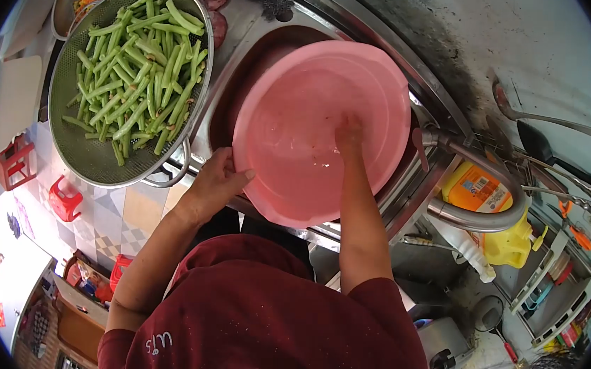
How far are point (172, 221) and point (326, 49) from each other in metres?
0.332

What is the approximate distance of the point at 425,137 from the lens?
37.4cm

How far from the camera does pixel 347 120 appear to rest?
1.615ft

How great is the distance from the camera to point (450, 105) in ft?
1.084

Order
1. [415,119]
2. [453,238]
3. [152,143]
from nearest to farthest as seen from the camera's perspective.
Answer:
[152,143] < [453,238] < [415,119]

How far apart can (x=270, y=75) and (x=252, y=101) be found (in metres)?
0.046

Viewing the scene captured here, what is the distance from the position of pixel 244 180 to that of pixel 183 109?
13.1cm

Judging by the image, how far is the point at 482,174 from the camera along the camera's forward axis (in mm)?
355

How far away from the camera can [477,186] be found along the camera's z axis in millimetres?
347

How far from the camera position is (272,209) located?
421mm

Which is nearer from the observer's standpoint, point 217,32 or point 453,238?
point 217,32

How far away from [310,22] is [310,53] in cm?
9.5

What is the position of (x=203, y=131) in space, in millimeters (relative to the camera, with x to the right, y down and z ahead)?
(-175, -100, 380)

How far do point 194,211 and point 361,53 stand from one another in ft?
1.155

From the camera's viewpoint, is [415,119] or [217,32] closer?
[217,32]

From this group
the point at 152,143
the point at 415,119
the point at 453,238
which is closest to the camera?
the point at 152,143

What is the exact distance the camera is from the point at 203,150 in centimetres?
40.0

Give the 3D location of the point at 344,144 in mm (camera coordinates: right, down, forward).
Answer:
(104, -86, 455)

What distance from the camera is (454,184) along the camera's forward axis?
40.9 centimetres

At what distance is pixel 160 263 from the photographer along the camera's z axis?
0.791 feet

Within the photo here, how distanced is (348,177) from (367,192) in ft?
0.166

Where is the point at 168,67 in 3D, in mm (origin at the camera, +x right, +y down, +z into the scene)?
(-151, -139, 199)
